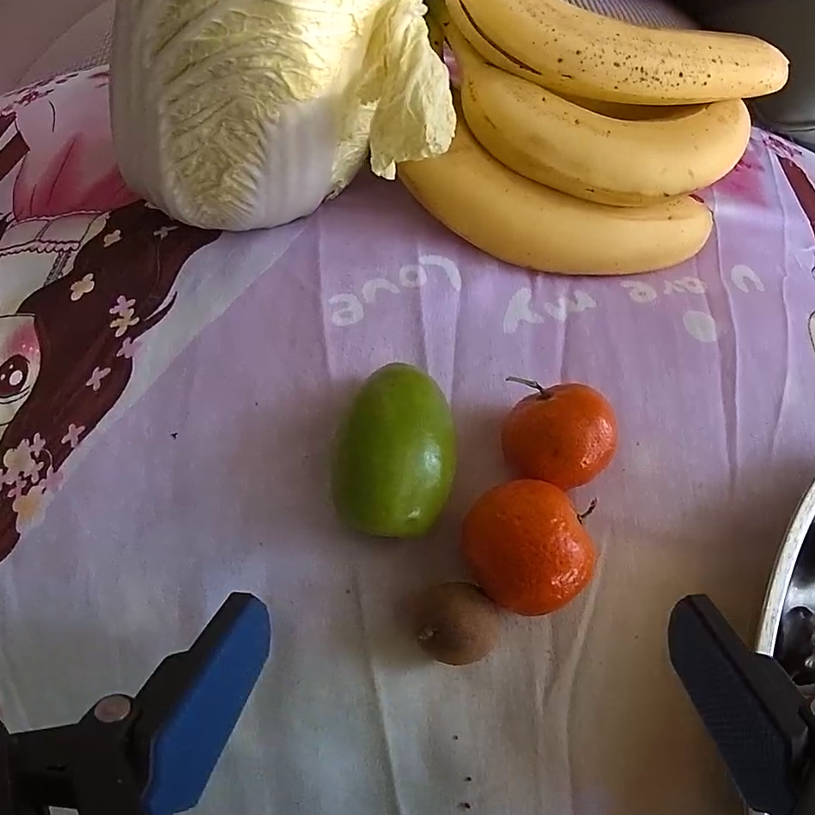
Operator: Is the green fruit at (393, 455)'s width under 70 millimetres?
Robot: Yes.
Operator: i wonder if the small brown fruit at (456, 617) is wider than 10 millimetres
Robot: Yes.
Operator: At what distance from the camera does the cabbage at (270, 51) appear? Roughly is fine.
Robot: 104 millimetres.
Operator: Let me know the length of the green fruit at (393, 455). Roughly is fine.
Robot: 51 millimetres.
